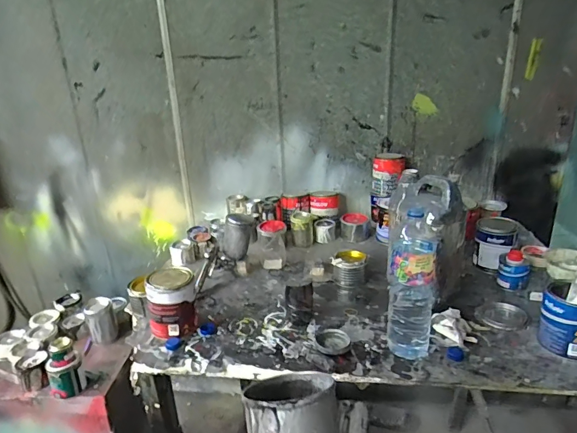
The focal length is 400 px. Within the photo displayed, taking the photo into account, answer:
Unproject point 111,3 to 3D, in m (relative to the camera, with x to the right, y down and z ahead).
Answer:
(-0.617, -0.742, 1.399)

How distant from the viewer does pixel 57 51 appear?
4.785ft

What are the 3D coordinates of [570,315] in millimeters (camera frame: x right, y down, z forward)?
(550, 194, 785)

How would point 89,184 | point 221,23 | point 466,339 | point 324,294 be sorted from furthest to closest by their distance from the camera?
1. point 89,184
2. point 221,23
3. point 324,294
4. point 466,339

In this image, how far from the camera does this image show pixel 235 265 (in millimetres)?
1229

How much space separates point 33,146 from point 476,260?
1.709 meters

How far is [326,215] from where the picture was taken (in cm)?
148.3

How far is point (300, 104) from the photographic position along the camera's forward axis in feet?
4.751

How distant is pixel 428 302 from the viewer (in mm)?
823

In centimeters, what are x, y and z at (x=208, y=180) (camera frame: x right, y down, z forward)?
(-33.1, -14.9, 166.3)

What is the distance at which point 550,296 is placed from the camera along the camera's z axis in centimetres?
81.0

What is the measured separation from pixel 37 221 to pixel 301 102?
4.201ft

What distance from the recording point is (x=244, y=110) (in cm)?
150.0

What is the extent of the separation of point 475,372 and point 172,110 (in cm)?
128.9

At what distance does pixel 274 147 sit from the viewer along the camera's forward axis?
4.947 feet

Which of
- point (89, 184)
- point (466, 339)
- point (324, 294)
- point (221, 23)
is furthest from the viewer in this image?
point (89, 184)

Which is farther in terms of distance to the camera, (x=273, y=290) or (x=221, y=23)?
(x=221, y=23)

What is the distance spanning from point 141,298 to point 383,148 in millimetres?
992

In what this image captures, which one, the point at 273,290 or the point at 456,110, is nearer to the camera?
the point at 273,290

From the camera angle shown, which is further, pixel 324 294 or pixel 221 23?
pixel 221 23

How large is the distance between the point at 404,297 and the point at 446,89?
870 mm

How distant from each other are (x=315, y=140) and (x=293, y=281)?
590mm

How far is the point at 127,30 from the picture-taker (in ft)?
4.583
